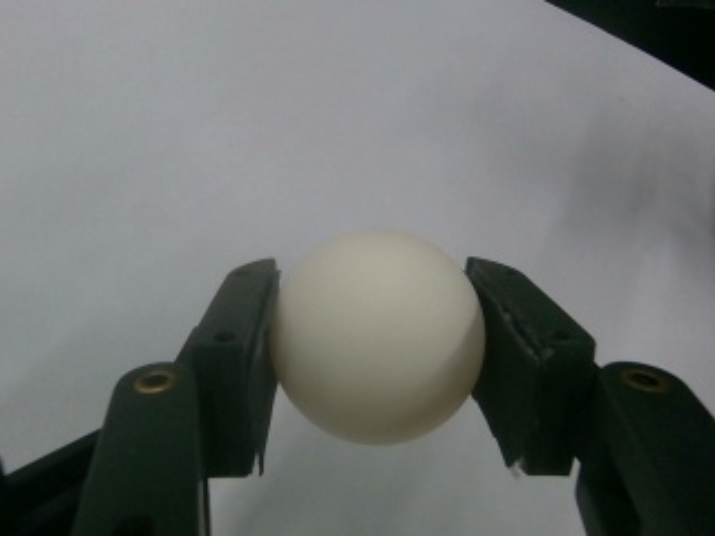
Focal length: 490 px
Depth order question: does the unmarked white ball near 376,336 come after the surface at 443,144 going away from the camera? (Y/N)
N
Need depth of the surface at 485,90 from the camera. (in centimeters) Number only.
29.4
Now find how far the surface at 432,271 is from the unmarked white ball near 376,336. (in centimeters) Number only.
1.4
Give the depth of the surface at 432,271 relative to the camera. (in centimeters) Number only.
7.4
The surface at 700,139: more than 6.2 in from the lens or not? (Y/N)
Y
